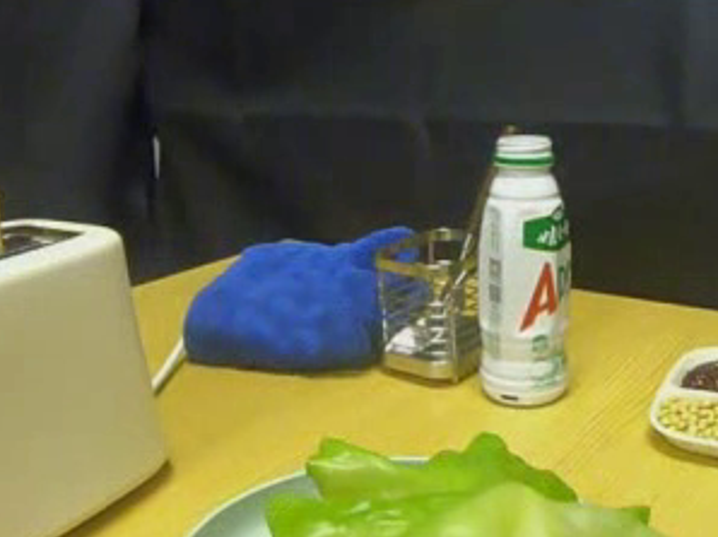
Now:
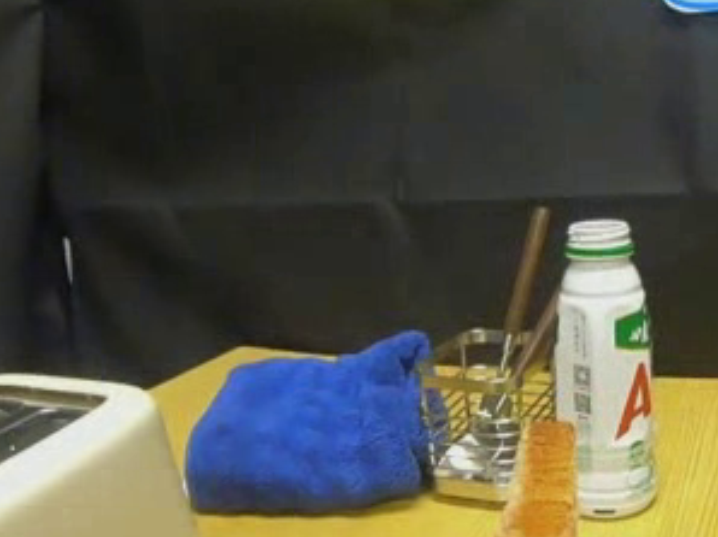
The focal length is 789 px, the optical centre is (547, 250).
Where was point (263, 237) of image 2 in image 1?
[314, 146]
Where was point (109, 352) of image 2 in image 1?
[179, 241]
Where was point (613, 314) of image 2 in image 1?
[523, 216]
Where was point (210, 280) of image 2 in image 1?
[270, 180]
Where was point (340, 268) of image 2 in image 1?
[375, 178]
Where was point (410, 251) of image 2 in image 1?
[433, 166]
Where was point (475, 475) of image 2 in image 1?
[415, 353]
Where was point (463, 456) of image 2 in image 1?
[411, 336]
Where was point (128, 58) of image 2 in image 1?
out of view
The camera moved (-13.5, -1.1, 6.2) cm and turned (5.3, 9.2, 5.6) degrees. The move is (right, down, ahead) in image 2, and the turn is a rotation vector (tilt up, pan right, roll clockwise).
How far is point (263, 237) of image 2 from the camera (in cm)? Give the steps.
Match in image 1: (314, 146)
Lens distortion: too large to triangulate
Depth by eye ≈ 83.4 cm
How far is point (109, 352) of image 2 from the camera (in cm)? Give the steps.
Match in image 1: (179, 241)
Lens distortion: too large to triangulate
Depth by eye ≈ 94.1 cm
